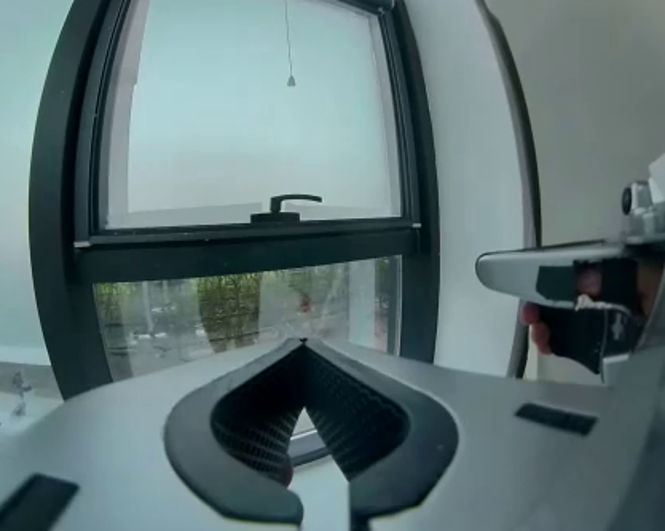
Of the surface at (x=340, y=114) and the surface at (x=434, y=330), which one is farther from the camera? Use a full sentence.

Checking the surface at (x=434, y=330) against the surface at (x=340, y=114), the farther from the camera turns out to be the surface at (x=434, y=330).

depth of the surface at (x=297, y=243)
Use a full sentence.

The depth of the surface at (x=297, y=243) is 20.9 in.

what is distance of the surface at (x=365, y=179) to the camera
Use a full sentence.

The surface at (x=365, y=179) lies at roughly 26.7 in from the camera.

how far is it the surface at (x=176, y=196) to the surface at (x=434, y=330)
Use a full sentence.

The surface at (x=434, y=330) lies at a distance from the surface at (x=176, y=196) of about 32.0 in.

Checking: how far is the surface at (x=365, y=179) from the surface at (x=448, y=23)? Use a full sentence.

The surface at (x=448, y=23) lies at a distance from the surface at (x=365, y=179) of about 21.5 in.

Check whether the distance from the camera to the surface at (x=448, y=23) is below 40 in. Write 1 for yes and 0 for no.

1

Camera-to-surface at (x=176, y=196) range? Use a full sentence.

The surface at (x=176, y=196) has a depth from the camera of 17.4 in.

